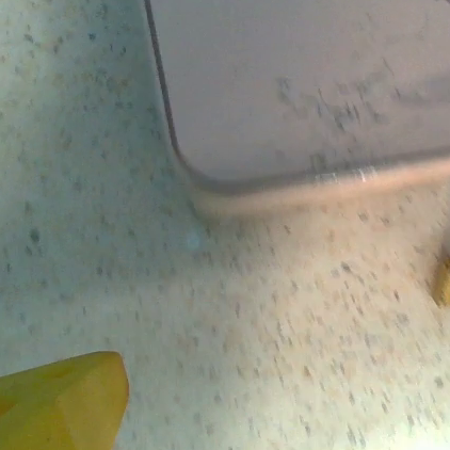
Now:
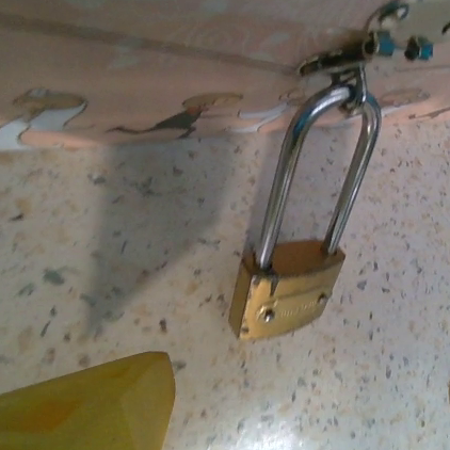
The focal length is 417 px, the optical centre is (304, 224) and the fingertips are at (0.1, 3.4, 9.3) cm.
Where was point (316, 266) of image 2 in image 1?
out of view
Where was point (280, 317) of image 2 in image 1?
out of view
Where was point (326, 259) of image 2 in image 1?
out of view
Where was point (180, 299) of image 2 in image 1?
[404, 281]
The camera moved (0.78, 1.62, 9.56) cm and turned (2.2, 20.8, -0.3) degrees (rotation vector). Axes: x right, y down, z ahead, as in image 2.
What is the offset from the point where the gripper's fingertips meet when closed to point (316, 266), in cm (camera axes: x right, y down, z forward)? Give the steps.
Match in image 1: out of view, so can't triangulate
Estimated depth ≈ 11.5 cm
Right of the camera = (x - centre x) × depth / focal length = (316 - 304) × 11.5 / 417 = 0.3 cm
Down from the camera = (y - centre y) × depth / focal length = (266 - 224) × 11.5 / 417 = 1.2 cm
Offset = (right, down, depth) - fingertips = (0.3, 1.2, 11.5) - (0.1, 3.4, 9.3) = (0.2, -2.2, 2.2) cm
Between the fingers? no
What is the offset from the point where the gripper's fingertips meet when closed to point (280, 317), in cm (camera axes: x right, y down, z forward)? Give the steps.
Match in image 1: out of view, so can't triangulate
Estimated depth ≈ 11.5 cm
Right of the camera = (x - centre x) × depth / focal length = (280 - 304) × 11.5 / 417 = -0.7 cm
Down from the camera = (y - centre y) × depth / focal length = (317 - 224) × 11.5 / 417 = 2.6 cm
Offset = (right, down, depth) - fingertips = (-0.7, 2.6, 11.5) - (0.1, 3.4, 9.3) = (-0.8, -0.8, 2.2) cm
Between the fingers? no
